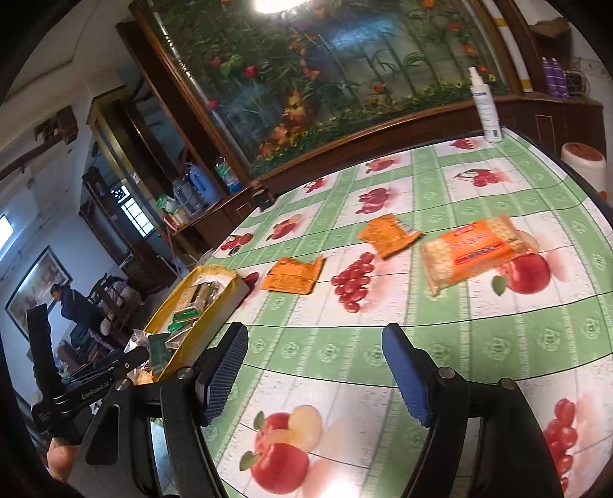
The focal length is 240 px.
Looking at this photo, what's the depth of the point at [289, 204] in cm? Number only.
62.2
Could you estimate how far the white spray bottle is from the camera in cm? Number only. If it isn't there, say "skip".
30.0
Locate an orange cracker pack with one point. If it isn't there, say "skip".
[475, 251]
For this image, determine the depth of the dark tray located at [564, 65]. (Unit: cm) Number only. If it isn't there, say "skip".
skip
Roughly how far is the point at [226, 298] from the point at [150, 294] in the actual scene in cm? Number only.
447.3
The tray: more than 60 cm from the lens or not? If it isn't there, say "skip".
no
